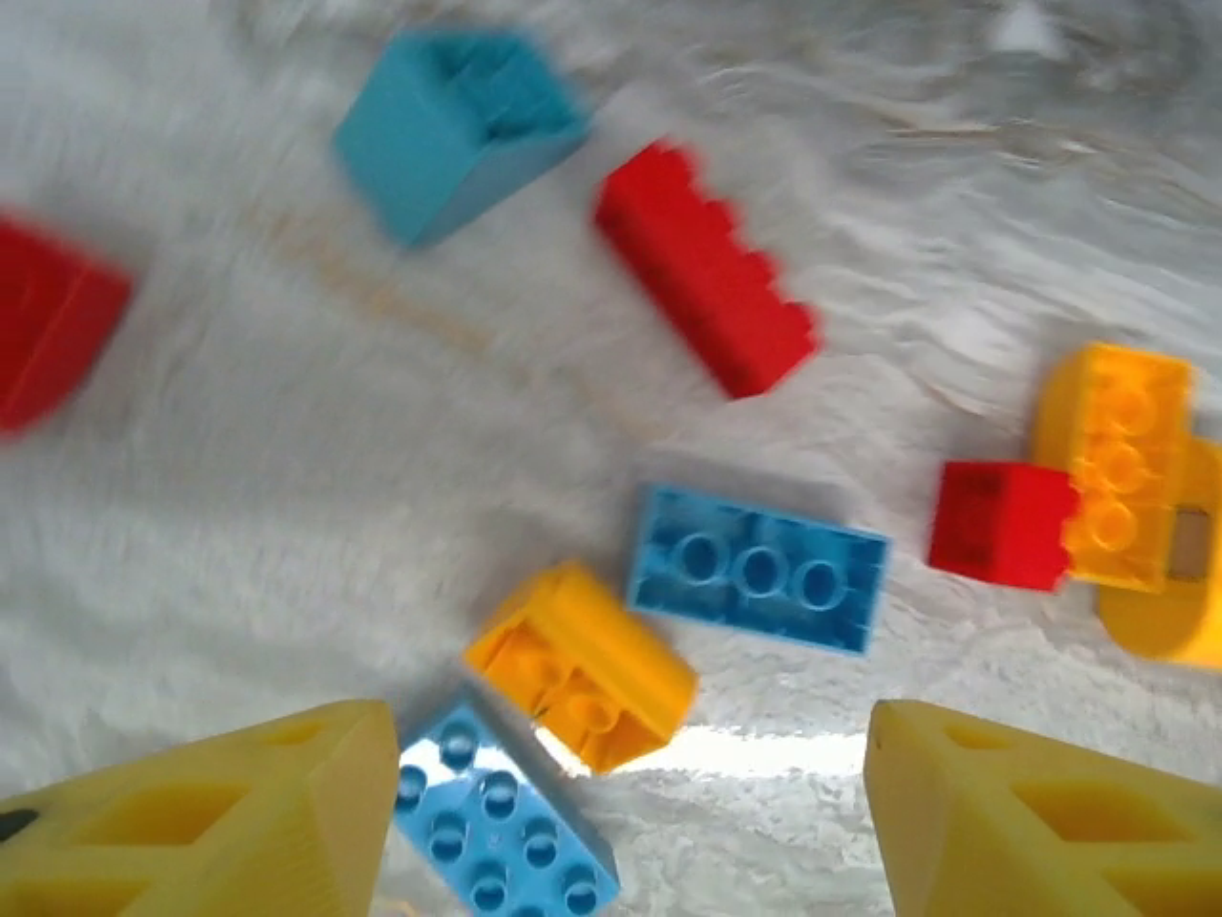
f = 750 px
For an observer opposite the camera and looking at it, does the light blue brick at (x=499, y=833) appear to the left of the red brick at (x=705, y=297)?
no
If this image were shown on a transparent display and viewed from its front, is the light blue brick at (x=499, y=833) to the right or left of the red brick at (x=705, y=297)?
left
